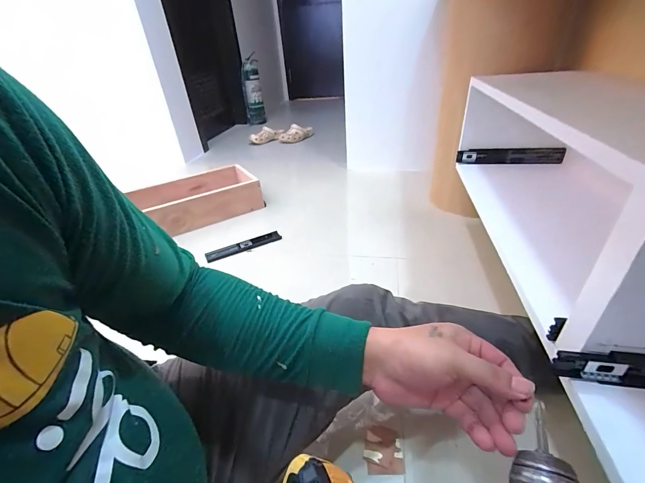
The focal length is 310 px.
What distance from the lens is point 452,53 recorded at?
44.46 inches

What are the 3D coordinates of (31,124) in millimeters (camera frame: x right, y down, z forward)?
(-171, -68, 182)

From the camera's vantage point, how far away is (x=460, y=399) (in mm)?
300

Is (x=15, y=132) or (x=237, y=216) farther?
(x=237, y=216)

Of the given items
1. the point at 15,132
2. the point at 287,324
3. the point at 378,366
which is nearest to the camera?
the point at 15,132

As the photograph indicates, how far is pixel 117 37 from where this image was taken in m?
1.592

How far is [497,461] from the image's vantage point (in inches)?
18.07

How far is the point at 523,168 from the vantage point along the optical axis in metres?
0.882

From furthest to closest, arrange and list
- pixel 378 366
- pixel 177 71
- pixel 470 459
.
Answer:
pixel 177 71 → pixel 470 459 → pixel 378 366

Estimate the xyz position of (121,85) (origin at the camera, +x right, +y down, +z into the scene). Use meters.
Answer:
(-1.109, -0.865, 1.720)

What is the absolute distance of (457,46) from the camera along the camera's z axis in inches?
42.55

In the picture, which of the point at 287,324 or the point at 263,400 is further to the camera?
the point at 263,400

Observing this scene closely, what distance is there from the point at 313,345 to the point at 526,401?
18.9cm

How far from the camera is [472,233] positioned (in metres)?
1.019

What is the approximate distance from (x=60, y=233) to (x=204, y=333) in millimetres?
167

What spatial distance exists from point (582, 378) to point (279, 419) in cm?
34.9

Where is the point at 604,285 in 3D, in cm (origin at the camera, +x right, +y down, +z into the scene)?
(31.3, 4.9, 34.5)

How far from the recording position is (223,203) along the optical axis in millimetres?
1222

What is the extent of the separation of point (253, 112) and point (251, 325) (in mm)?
2729

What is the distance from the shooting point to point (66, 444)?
198mm

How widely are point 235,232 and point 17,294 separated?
1.066 m

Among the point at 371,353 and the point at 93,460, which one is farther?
the point at 371,353
